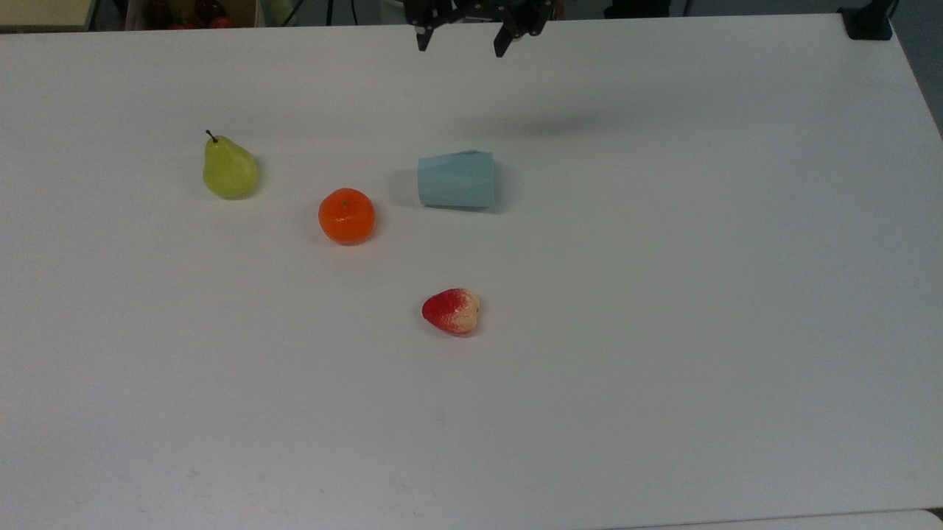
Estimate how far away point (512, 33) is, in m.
0.71
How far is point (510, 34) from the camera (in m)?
0.71
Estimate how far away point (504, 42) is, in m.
0.74
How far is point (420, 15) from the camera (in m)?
0.66
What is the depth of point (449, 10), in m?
0.68
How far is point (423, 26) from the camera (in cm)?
68.8
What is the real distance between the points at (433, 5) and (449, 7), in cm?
1.8
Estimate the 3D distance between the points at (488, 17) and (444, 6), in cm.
4.7
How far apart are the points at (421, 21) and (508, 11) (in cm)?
9.1
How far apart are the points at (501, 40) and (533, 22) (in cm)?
5.1
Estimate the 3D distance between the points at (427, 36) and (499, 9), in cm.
8.5
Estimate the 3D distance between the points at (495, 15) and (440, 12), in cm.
5.7
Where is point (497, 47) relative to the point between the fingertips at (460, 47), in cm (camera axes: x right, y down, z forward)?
4.3, -0.3, 0.9
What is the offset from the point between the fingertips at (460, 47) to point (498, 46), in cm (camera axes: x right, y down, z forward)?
4.4, -0.4, 0.6
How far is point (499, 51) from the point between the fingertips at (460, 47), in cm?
4.6
